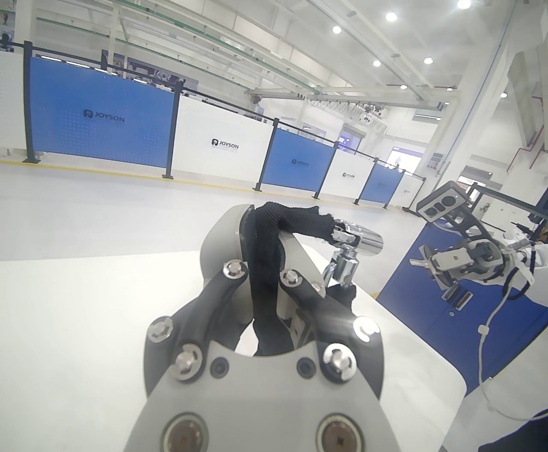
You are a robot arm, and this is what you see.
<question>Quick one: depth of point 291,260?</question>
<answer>roughly 0.3 feet</answer>
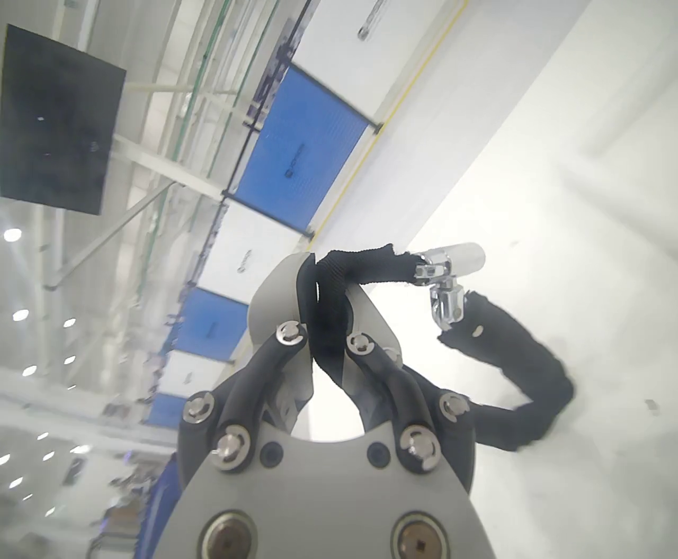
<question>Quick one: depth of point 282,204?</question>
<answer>roughly 10.3 feet</answer>
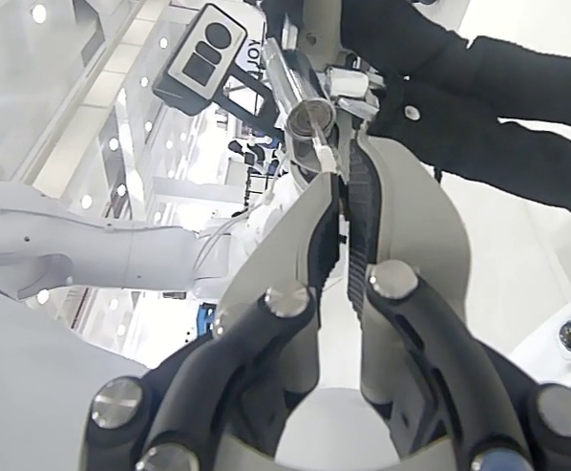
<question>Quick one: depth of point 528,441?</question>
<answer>roughly 0.2 feet</answer>
